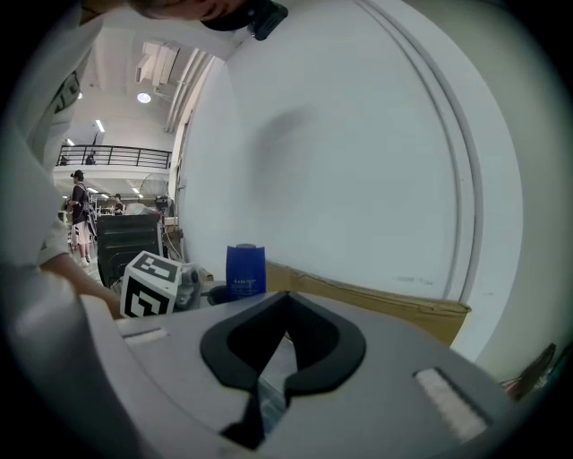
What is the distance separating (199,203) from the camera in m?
0.845

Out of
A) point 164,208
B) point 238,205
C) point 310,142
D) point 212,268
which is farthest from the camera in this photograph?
point 164,208

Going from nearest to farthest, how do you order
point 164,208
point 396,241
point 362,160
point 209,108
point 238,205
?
point 396,241 < point 362,160 < point 238,205 < point 209,108 < point 164,208

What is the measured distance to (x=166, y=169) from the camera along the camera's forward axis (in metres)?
3.989

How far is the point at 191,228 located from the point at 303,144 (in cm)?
115.6

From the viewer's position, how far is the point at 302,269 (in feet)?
1.020

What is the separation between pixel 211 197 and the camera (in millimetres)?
676

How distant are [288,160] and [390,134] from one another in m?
0.237

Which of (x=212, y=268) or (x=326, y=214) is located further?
(x=212, y=268)

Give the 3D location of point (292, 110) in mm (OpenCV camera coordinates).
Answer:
(14, -330, 317)

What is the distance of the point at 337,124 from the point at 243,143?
0.370m

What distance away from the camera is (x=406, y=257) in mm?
182

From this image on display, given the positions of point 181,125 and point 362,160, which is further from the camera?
point 181,125

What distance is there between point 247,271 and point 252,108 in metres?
0.612

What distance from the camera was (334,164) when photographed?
0.846 feet

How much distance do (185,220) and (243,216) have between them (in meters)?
1.131

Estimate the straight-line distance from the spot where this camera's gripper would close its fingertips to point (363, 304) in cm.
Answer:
17.7

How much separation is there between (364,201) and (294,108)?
0.328 metres

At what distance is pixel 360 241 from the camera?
0.763 feet

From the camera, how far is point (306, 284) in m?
0.263

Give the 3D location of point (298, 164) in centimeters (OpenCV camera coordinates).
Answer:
(2.7, -15.1, 31.3)

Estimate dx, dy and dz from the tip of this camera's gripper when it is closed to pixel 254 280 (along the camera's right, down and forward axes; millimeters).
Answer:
(-37, 19, 66)

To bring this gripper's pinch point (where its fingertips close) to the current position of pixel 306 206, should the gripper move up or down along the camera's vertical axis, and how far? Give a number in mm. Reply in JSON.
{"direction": "up", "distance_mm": 98}

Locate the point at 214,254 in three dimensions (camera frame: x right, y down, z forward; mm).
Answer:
(-394, 149, 672)

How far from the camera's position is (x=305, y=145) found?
0.977ft

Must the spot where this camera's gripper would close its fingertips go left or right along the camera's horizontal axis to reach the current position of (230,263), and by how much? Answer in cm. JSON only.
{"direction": "left", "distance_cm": 7.1}

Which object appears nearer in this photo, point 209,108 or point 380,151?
point 380,151
